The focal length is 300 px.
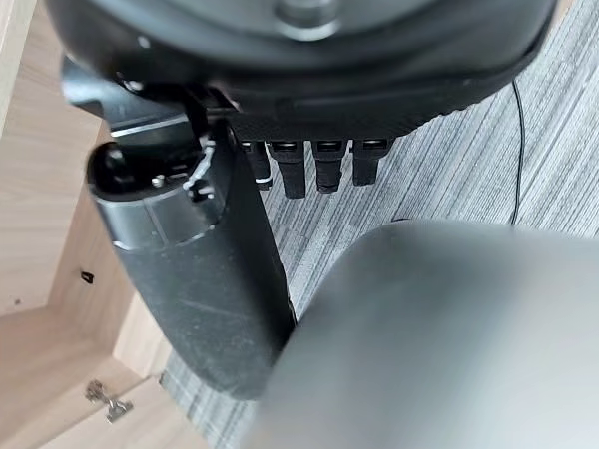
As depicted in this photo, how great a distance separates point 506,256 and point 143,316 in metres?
0.655

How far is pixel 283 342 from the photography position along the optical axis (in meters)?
0.081

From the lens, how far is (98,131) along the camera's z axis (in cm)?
59.5

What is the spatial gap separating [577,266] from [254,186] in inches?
3.15

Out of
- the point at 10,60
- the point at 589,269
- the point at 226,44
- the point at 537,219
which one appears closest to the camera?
the point at 226,44

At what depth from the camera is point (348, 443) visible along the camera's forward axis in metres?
0.061

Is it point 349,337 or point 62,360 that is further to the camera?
point 62,360

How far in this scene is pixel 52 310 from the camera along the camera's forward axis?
675mm

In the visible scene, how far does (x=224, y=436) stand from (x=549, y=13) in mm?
792

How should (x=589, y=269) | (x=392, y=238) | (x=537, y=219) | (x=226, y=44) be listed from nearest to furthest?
1. (x=226, y=44)
2. (x=589, y=269)
3. (x=392, y=238)
4. (x=537, y=219)

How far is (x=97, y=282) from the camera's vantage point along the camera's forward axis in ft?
2.061

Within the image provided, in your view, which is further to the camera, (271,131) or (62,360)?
(62,360)

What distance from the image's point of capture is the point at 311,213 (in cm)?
59.7

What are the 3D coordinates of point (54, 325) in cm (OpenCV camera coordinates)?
(-52.8, 21.9, 65.3)

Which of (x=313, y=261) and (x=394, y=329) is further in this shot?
(x=313, y=261)

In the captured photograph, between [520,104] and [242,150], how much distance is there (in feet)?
1.962

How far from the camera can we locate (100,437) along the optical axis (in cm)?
53.0

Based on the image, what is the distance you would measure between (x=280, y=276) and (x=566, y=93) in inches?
24.87

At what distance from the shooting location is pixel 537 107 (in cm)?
49.3

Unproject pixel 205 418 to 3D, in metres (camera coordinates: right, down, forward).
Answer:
(-0.204, 0.421, 0.646)

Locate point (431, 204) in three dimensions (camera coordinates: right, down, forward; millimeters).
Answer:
(233, -35, 532)

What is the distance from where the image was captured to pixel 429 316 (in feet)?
0.239

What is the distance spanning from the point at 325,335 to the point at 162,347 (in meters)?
0.628
